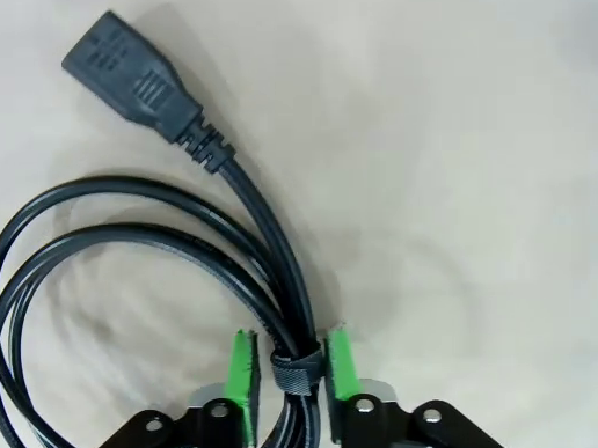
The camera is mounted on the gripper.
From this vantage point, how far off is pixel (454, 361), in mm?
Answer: Roughly 162 millimetres.
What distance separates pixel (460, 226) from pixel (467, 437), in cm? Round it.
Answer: Straight line: 7 centimetres.
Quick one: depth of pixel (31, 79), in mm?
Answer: Close to 131 millimetres.
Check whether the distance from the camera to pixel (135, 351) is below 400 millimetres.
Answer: Yep
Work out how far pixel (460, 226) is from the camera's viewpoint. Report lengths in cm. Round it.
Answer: Approximately 14 centimetres.
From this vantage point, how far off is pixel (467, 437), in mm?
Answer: Maybe 91 millimetres.
